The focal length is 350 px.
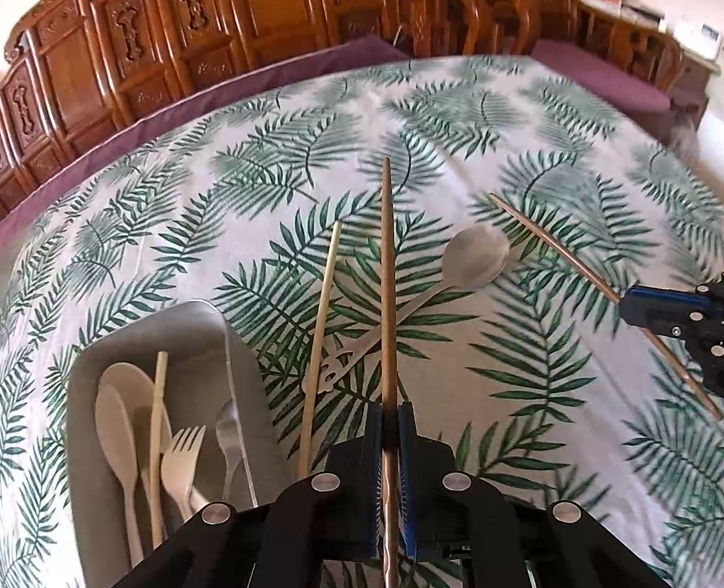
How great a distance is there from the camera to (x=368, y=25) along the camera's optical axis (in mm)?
905

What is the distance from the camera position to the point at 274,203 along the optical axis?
29.9 centimetres

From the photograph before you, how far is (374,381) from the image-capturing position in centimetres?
19.6

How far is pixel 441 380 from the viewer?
0.628 feet

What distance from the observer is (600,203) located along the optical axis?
0.264 meters

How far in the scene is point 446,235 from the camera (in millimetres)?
253

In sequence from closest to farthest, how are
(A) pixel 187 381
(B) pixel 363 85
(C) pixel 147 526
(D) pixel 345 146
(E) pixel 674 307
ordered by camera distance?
(E) pixel 674 307, (C) pixel 147 526, (A) pixel 187 381, (D) pixel 345 146, (B) pixel 363 85

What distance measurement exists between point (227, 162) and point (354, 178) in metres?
0.157

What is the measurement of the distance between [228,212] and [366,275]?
0.502ft

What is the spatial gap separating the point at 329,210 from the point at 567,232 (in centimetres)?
19.4

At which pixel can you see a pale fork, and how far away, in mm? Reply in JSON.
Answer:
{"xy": [181, 462], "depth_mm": 151}

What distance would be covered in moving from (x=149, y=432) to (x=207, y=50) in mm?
1118

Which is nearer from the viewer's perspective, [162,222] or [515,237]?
[515,237]

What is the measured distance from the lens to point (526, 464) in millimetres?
157

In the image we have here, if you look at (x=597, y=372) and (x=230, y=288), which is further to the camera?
(x=230, y=288)

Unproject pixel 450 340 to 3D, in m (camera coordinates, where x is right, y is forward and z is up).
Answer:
(0.053, 0.205, -0.028)

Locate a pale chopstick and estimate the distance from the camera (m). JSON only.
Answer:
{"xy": [157, 422], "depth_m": 0.169}

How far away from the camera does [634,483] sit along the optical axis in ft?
0.443

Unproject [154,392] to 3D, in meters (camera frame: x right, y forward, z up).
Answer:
(-0.122, 0.176, -0.054)
